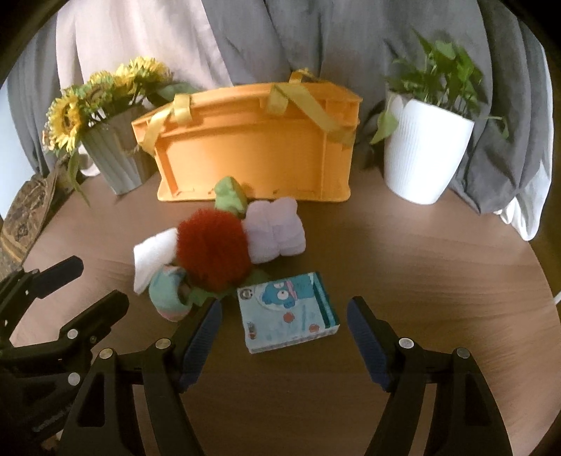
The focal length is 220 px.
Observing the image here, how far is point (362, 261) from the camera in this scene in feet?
0.716

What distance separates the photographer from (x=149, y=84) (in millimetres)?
273

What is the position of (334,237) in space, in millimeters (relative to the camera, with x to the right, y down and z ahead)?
(57, -4, 242)

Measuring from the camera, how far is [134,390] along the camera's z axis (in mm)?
123

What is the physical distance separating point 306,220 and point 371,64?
293mm

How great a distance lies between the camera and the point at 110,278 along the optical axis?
208 mm

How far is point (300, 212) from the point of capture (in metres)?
0.274

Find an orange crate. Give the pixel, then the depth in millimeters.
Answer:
(252, 147), 238 millimeters

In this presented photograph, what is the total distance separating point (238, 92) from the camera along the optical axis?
0.317 m

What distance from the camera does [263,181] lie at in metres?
0.275

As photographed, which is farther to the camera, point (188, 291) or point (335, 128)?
point (335, 128)

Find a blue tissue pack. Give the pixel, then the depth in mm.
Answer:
[288, 312], 153 mm

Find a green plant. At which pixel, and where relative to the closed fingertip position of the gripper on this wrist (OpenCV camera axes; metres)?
(424, 154), offset (0.184, -0.151, 0.095)

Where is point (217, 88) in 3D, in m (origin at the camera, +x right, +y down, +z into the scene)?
(-0.139, -0.317, 0.351)

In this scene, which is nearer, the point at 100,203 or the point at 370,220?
the point at 370,220

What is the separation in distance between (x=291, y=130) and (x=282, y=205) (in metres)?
0.094

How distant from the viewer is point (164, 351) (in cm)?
6.4

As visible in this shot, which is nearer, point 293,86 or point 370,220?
point 293,86

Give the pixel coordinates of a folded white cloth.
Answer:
(154, 254)

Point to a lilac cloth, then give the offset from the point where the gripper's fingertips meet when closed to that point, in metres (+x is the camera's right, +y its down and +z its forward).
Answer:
(275, 233), offset (-0.008, -0.043, 0.055)

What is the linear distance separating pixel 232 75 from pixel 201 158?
0.286 m

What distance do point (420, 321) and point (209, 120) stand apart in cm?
30.4

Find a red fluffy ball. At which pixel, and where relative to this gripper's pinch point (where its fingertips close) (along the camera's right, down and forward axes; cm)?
(212,249), offset (-5.8, -3.0, 3.8)
